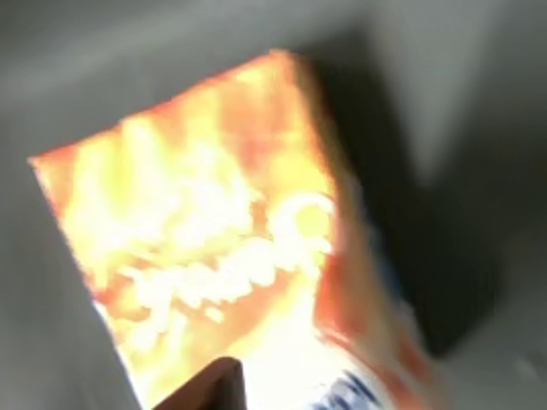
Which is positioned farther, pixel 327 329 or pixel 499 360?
pixel 499 360

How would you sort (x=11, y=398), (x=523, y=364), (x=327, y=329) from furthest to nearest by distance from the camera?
(x=11, y=398), (x=523, y=364), (x=327, y=329)

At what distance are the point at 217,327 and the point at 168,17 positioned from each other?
6.9cm

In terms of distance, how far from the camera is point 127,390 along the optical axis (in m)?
0.163

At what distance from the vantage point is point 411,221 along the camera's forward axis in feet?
0.469

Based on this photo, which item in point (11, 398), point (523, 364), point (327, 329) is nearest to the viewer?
point (327, 329)

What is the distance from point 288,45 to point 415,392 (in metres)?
0.076

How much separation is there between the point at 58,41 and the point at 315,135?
68 millimetres

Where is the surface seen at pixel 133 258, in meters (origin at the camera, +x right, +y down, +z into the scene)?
(-0.024, 0.009, 0.128)

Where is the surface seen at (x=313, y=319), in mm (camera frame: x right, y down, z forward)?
(8, 20, 120)

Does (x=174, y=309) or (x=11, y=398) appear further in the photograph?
(x=11, y=398)

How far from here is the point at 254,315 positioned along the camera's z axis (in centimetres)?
12.2

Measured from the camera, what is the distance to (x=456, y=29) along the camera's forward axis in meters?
0.136

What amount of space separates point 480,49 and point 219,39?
0.057m

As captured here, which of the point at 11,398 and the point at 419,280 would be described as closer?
the point at 419,280

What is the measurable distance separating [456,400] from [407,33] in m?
0.082

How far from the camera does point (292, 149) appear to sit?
0.390ft

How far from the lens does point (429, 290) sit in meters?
0.144

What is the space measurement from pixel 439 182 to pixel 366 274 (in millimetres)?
31

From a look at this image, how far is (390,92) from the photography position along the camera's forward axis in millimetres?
141

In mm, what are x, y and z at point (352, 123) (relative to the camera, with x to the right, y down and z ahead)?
(17, -18, 143)

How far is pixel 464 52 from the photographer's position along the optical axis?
136 millimetres

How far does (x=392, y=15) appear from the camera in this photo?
13.9cm
